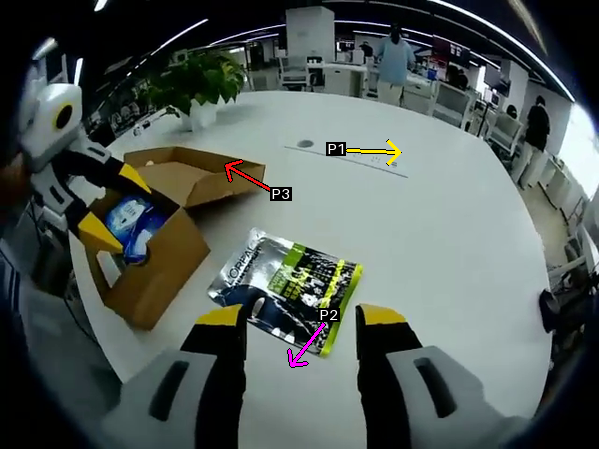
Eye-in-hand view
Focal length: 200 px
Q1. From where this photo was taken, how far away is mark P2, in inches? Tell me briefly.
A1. 6.5 in or so.

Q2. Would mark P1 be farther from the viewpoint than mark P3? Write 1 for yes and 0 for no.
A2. 1

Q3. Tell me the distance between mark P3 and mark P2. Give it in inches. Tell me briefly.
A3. About 13.3 in, straight-line.

